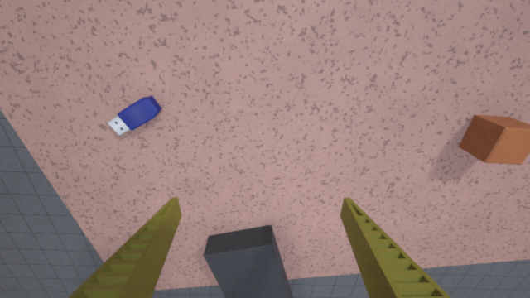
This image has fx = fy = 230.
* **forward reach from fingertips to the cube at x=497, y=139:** 1.4 inches.
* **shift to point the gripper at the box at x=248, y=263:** Left 0.5 inches and down 4.0 inches.
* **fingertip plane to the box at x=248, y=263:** 1.4 inches.
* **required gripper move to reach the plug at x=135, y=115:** Left 3.5 inches, up 1.4 inches and forward 2.1 inches.
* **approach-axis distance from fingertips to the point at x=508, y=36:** 2.5 inches.
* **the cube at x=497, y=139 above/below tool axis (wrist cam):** Up 1.0 inches.
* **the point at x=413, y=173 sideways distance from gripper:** Right 5.1 inches.
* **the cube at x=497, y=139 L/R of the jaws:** Right.
